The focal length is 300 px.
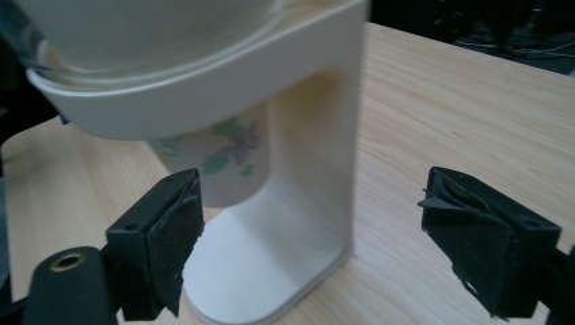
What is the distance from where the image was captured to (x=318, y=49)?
0.105 m

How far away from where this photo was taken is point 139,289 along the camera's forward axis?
6.5 centimetres

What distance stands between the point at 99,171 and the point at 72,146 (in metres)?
0.079

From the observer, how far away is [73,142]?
38.8 centimetres

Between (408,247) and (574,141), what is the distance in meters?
0.211

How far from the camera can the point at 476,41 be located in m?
1.494

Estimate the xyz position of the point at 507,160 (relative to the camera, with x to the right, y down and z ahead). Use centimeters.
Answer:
(21.2, -0.2, 28.0)

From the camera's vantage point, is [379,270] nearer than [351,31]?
No

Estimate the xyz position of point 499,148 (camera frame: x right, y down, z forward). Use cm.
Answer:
(21.2, -1.4, 29.2)

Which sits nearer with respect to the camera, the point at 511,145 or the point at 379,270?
the point at 379,270

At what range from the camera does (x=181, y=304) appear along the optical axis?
0.221 m

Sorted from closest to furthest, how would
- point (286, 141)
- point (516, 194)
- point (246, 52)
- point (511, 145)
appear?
1. point (246, 52)
2. point (286, 141)
3. point (516, 194)
4. point (511, 145)

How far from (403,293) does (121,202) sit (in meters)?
0.276

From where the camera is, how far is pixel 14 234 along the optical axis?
0.954ft

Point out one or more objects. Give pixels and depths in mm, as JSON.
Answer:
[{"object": "flower-printed cup", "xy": [217, 168], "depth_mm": 136}]

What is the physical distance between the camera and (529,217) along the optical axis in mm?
64

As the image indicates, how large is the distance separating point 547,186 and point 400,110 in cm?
15.7

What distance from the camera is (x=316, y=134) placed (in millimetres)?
167
